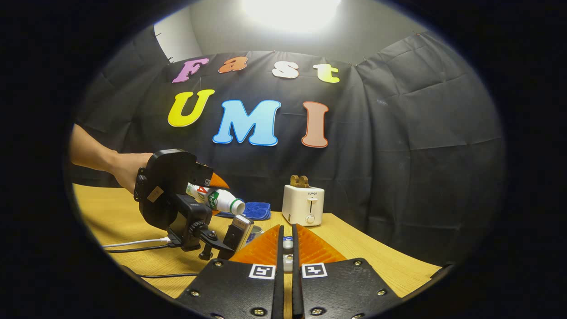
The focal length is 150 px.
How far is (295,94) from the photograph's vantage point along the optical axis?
2.600 feet

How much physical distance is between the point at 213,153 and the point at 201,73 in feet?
2.630

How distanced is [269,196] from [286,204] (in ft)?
0.493

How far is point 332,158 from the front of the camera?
2.467 ft

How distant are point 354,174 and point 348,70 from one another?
0.926 metres

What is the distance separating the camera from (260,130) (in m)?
0.740

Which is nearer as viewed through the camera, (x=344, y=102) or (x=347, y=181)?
(x=347, y=181)

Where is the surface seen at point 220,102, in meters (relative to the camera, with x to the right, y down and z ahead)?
(-0.382, -0.399, 0.764)

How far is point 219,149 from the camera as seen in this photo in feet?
2.361

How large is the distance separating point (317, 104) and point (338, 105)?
142 millimetres

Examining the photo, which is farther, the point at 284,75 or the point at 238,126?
the point at 284,75

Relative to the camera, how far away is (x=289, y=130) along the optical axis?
75.0 centimetres

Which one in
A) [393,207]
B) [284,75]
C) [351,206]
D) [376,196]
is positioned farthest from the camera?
[284,75]

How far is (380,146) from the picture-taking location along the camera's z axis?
0.594 m

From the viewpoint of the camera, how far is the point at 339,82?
2.733 ft

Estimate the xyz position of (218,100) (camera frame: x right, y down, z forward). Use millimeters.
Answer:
(-404, -414, 765)

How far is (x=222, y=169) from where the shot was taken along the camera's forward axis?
71.2 centimetres
